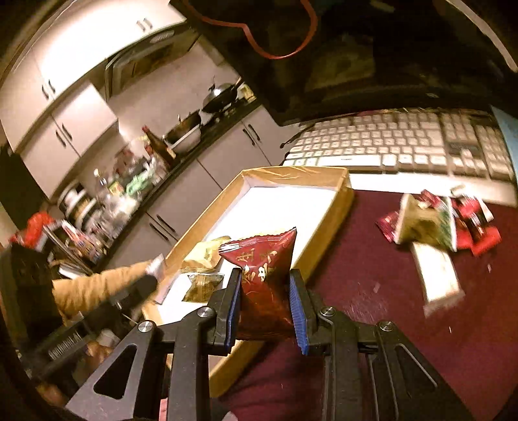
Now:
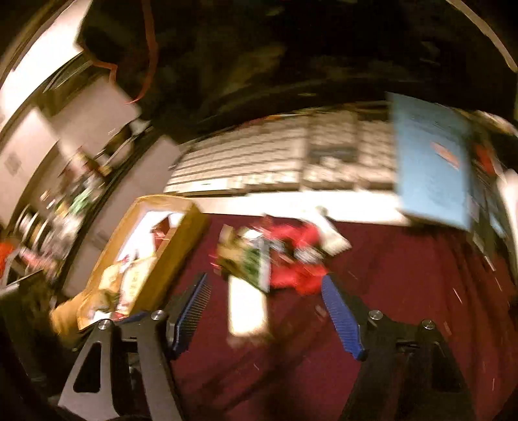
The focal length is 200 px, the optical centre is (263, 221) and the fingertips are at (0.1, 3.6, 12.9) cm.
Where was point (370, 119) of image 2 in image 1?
[482, 124]
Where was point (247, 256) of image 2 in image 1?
[442, 217]
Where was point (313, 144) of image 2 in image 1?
[449, 137]
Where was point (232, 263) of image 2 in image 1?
[427, 224]
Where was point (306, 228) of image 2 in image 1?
[471, 200]
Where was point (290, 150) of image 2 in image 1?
[432, 138]
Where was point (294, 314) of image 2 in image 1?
[472, 273]
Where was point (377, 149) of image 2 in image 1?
[494, 148]
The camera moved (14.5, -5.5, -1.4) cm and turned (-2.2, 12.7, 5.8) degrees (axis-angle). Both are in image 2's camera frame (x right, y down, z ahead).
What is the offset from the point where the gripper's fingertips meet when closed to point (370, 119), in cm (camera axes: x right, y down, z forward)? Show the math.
Match in image 1: (482, 124)
Lens distortion: too large to triangulate
Depth by eye ≈ 20.3 cm
Right of the camera ≈ 13.5 cm
Down from the camera ≈ -13.0 cm
Offset = (right, down, depth) - fingertips = (13.5, -13.0, 20.3) - (0.1, 3.6, 12.9) = (13.4, -16.6, 7.4) cm
Between the fingers? no
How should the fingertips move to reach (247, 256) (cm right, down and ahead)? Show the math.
Match in image 1: (442, 217)
Lens distortion: too large to triangulate
Depth by eye ≈ 17.5 cm
Right of the camera = (x - centre x) · depth / focal length = (247 - 263) · 17.5 / 200 = -1.4 cm
Down from the camera = (y - centre y) · depth / focal length = (256 - 221) · 17.5 / 200 = 3.1 cm
Offset = (right, down, depth) - fingertips = (-1.4, 3.1, 17.5) - (0.1, 3.6, 12.9) = (-1.5, -0.5, 4.6) cm
Between the fingers? no
